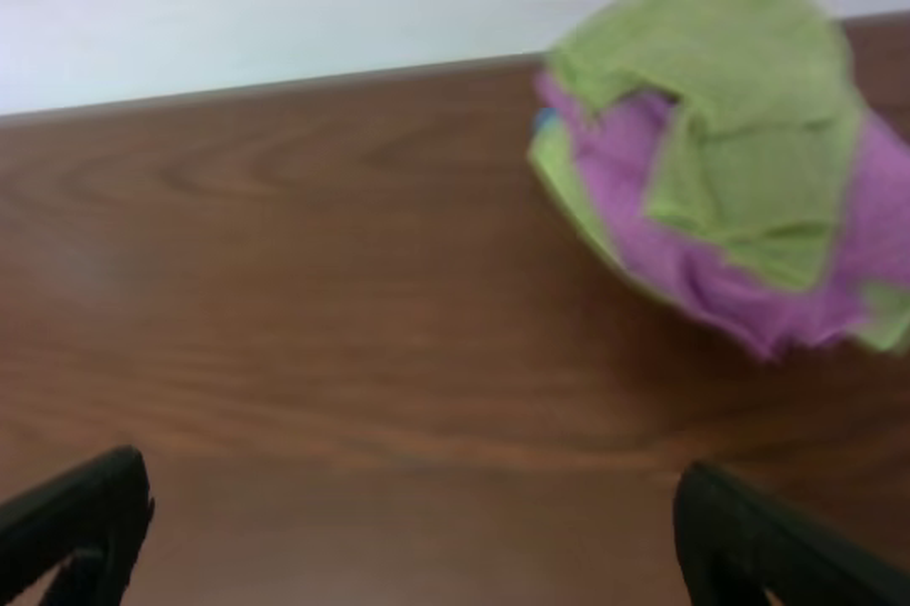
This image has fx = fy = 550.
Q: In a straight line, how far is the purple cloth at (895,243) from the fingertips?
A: The fingertips are 30 cm from the purple cloth.
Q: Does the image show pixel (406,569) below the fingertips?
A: Yes.
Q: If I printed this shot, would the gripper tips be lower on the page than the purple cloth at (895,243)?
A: Yes.
